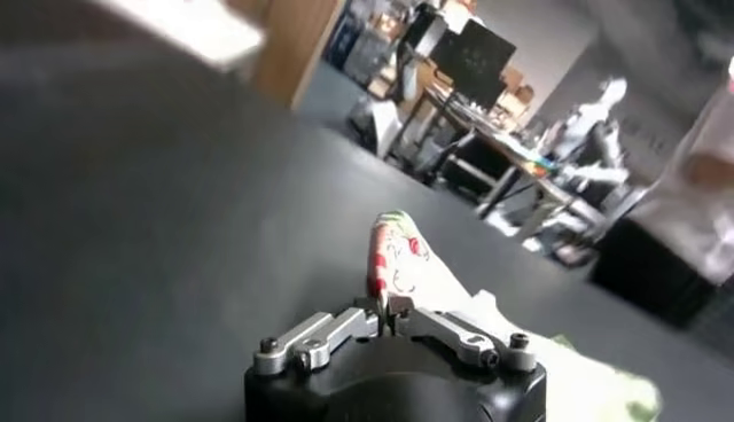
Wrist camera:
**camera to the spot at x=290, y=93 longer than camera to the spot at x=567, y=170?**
No.

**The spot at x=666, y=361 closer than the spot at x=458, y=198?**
Yes.

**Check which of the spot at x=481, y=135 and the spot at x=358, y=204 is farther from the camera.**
The spot at x=481, y=135 is more distant.

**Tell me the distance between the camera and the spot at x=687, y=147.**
Somewhere near 99.7 cm.

